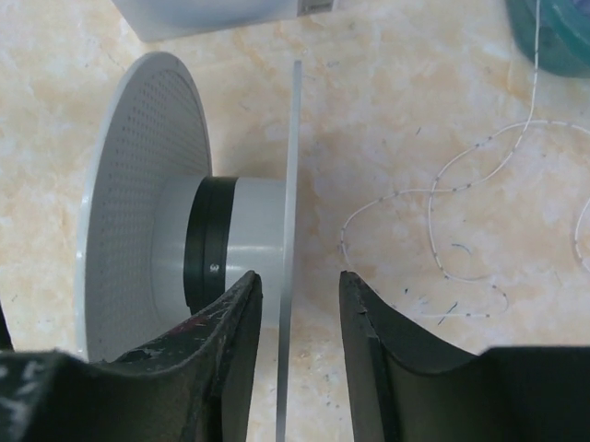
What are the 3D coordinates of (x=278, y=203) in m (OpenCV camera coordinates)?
(-0.007, -0.008, 0.190)

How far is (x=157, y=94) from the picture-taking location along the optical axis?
17.8cm

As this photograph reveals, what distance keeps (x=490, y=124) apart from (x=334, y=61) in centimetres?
14.4

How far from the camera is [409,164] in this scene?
0.328 m

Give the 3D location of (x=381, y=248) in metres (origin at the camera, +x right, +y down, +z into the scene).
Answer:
(0.071, 0.022, 0.323)

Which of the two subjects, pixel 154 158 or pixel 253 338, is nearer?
pixel 253 338

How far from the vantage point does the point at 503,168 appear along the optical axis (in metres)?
0.328

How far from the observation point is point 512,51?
336 mm

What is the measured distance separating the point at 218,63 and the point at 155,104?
0.577 ft

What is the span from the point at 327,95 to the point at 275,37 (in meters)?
0.066

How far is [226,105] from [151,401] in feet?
1.010

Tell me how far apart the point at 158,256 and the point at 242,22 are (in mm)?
234

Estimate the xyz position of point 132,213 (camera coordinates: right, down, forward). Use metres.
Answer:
(-0.064, -0.003, 0.160)

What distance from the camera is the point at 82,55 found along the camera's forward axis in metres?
0.332

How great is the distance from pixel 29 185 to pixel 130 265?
0.223m

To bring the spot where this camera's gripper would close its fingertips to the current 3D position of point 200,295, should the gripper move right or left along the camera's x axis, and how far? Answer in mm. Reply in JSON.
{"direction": "left", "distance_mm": 46}

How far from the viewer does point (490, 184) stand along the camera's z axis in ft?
1.074

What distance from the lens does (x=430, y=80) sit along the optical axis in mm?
333

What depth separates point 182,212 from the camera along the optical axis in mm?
185

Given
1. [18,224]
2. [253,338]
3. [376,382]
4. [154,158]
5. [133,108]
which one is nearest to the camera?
[376,382]

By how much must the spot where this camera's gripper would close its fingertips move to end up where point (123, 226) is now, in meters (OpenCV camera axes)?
(-0.067, -0.020, 0.005)

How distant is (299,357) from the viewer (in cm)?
31.6

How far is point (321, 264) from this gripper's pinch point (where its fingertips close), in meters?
0.174

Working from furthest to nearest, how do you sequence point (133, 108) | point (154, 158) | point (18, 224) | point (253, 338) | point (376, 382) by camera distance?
point (18, 224)
point (154, 158)
point (133, 108)
point (253, 338)
point (376, 382)

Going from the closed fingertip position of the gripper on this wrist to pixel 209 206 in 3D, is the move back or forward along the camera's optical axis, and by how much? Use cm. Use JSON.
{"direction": "forward", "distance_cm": 3.8}

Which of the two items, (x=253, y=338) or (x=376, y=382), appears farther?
(x=253, y=338)

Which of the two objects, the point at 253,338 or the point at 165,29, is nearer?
the point at 253,338
